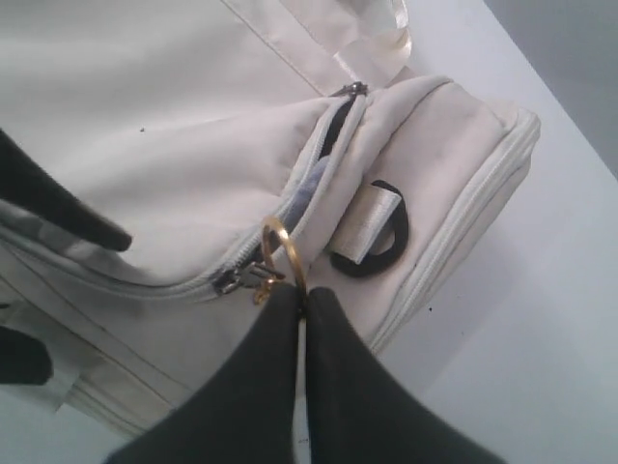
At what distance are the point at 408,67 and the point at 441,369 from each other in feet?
0.94

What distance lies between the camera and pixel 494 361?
1.460 ft

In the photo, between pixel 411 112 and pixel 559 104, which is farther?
pixel 559 104

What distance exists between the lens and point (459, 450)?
0.204ft

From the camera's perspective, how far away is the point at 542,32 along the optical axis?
0.54 m

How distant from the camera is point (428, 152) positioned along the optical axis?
22.7cm

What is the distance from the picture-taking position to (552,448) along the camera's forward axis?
44.6cm

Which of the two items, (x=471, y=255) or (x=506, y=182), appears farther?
(x=471, y=255)

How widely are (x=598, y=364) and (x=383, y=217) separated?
1.291 ft

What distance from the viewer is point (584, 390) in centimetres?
46.8

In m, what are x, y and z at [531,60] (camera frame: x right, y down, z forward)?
(0.261, -0.179, 0.562)

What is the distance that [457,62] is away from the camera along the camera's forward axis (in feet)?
1.62

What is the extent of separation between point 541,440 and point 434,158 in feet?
1.17

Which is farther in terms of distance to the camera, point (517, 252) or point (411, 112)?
point (517, 252)

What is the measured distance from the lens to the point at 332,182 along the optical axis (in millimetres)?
219

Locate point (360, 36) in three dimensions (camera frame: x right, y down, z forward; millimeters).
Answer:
(47, -161, 436)

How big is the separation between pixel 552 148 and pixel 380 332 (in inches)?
15.34
